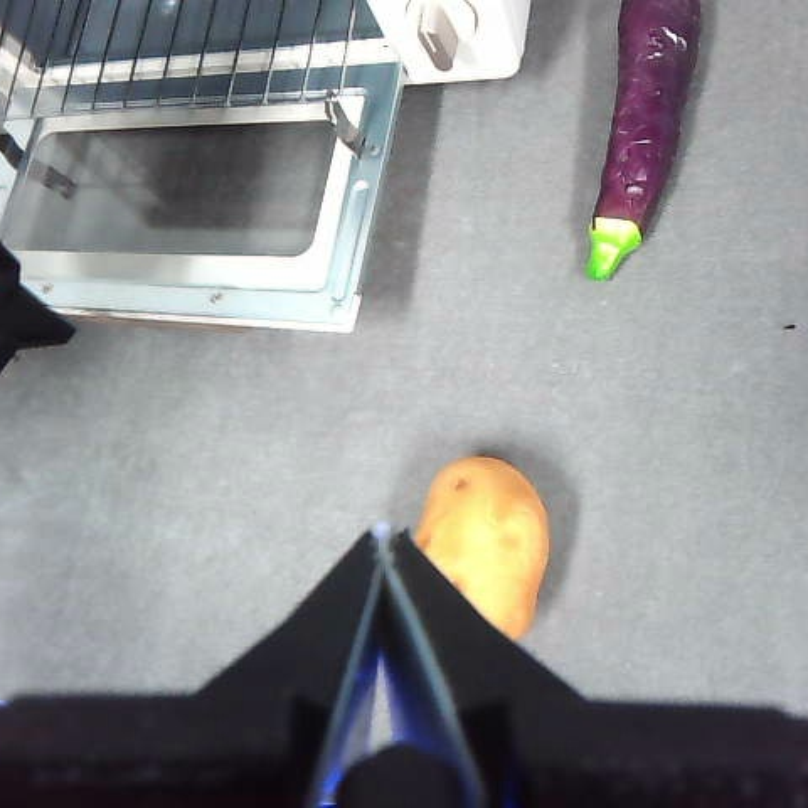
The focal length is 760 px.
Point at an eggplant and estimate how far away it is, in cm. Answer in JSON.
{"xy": [643, 127], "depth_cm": 38.9}
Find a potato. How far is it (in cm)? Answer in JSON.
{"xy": [487, 539], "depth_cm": 34.5}
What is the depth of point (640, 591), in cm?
37.2
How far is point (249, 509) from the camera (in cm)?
44.8
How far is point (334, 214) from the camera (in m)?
0.423
